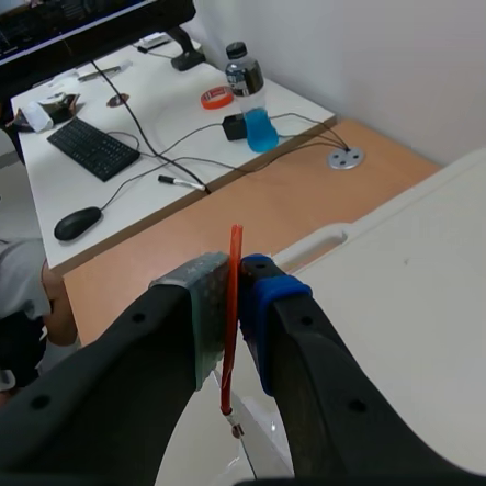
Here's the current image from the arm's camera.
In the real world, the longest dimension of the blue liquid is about 9.0 centimetres.
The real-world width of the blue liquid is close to 5.7 centimetres.
